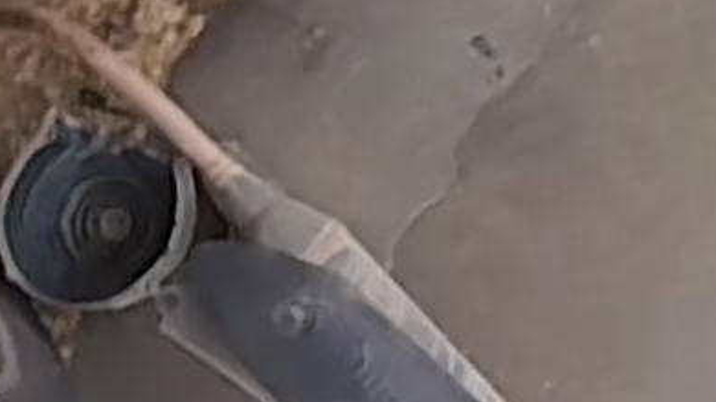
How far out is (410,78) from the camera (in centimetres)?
121.0

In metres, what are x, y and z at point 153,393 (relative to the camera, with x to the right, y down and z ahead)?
(-0.182, 0.172, 1.191)

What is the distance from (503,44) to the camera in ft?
3.952

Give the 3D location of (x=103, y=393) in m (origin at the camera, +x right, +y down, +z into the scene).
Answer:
(-0.227, 0.172, 1.195)

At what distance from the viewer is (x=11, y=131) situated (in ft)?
4.185

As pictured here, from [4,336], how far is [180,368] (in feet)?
0.552

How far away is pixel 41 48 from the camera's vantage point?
4.231ft

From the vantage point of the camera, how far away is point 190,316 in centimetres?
110.1

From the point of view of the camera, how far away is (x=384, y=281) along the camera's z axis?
109.3 centimetres

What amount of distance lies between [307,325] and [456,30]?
0.344 m

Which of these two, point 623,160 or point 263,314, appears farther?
point 623,160

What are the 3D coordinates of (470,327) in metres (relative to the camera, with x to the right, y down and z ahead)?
(0.100, 0.113, 1.188)

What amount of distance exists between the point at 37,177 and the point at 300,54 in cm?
26.0

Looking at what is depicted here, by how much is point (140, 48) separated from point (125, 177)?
0.136 meters

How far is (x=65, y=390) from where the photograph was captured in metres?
1.118

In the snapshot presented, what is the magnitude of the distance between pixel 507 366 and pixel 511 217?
13.2 cm

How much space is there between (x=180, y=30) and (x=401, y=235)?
285 mm

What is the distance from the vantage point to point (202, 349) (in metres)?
1.102

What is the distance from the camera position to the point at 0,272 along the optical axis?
112.8 centimetres
